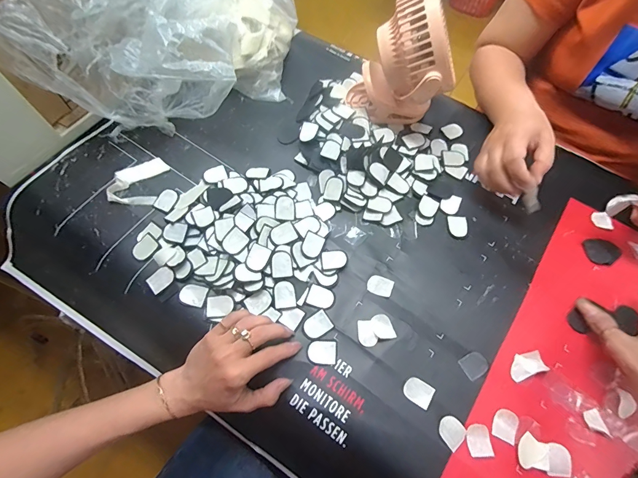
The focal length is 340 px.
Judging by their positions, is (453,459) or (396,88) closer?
(453,459)

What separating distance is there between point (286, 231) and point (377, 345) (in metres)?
0.173

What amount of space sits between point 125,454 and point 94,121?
1.051 m

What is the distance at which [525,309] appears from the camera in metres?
0.404

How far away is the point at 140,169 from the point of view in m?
0.475

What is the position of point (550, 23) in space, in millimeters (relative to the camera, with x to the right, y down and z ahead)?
(320, -299, 476)

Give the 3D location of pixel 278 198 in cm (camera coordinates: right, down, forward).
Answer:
(-5.3, -5.2, 44.4)

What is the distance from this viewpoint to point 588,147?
536 mm

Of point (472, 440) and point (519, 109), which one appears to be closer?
point (472, 440)

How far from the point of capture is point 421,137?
19.88 inches

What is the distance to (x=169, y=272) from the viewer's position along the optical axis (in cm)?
40.8

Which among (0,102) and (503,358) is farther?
(0,102)

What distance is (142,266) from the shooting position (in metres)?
0.420

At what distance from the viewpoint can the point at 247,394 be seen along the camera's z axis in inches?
14.14

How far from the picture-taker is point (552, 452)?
341 millimetres

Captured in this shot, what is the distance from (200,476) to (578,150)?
0.728 m

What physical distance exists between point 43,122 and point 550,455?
74.4 centimetres

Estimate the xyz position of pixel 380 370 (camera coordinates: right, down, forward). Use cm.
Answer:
(6.7, 14.3, 37.6)

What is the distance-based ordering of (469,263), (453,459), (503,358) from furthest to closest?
(469,263), (503,358), (453,459)

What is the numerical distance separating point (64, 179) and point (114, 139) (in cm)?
8.4

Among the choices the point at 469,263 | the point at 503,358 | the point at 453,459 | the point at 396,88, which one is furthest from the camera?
the point at 396,88

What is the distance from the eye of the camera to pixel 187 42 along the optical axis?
39.5cm

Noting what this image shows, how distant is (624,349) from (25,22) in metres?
0.699
